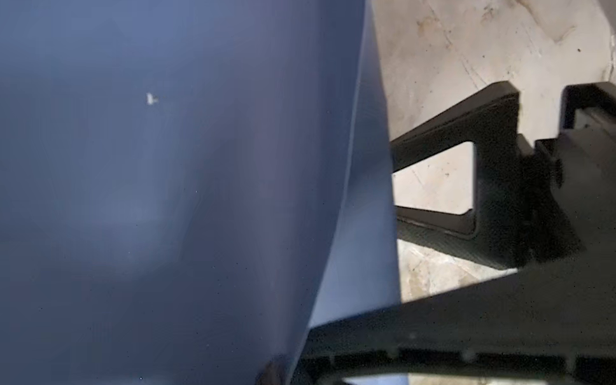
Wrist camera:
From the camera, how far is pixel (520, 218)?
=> 16.3 cm
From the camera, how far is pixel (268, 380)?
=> 9.1 cm
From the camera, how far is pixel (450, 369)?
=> 8.4 cm
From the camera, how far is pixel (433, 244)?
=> 17.5 cm
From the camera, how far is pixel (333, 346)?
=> 9.4 cm
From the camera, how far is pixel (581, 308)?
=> 7.4 cm
